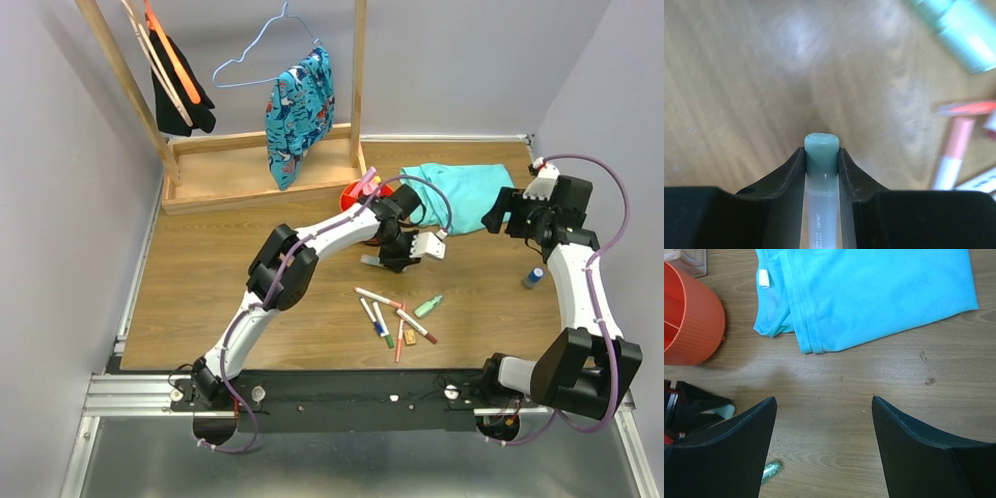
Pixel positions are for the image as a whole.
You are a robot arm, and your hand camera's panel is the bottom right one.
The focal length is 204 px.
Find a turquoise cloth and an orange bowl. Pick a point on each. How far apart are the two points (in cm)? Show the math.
Turquoise cloth: at (871, 295), depth ≈ 28.8 cm
Orange bowl: at (693, 316), depth ≈ 26.9 cm
Gap in the image plane ≈ 24.4 cm
Depth gap = 28.8 − 26.9 = 1.9 cm
Distance = √(gap in the image plane² + depth gap²) = √(24.4² + 1.9²) = 24.5 cm
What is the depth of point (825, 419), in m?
0.31
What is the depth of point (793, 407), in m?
0.33
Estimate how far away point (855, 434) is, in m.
0.30
